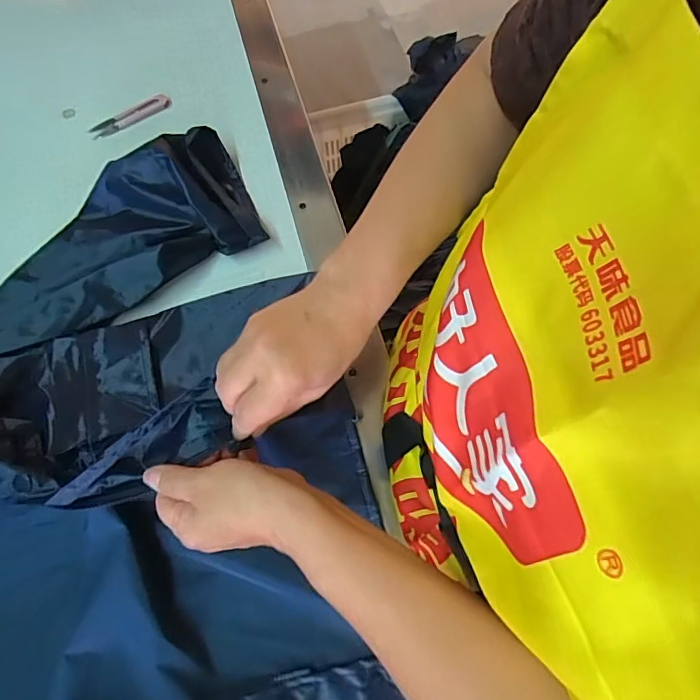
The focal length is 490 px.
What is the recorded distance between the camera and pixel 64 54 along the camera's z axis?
1.950 feet

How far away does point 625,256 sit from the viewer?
18.8cm

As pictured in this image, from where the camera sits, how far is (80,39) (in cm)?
59.9

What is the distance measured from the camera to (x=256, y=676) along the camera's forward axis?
387 mm

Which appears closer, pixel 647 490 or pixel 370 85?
pixel 647 490

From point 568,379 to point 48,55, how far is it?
2.437 feet

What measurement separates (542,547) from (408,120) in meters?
1.133

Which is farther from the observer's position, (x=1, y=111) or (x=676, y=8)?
(x=1, y=111)

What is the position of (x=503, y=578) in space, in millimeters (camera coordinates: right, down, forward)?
(70, 105, 243)

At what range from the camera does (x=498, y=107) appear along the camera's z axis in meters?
0.325

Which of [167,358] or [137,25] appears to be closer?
[167,358]

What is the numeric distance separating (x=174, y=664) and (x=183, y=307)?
287mm

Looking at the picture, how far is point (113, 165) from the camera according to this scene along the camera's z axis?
47.8 cm

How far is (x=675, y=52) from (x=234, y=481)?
295 millimetres

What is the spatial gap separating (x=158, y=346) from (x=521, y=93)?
1.149 ft

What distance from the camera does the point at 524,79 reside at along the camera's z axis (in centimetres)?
29.3

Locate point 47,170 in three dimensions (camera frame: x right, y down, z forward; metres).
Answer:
(-0.370, -0.221, 0.564)

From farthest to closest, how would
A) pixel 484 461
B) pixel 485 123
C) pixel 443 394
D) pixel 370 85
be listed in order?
pixel 370 85, pixel 485 123, pixel 443 394, pixel 484 461

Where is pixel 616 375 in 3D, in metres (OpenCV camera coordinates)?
(0.090, 0.008, 0.175)

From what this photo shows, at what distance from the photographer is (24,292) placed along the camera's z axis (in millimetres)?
469

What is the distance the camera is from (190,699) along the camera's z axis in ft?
1.210

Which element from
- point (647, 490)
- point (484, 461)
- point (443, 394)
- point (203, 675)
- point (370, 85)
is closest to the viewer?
point (647, 490)

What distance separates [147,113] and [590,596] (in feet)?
2.088
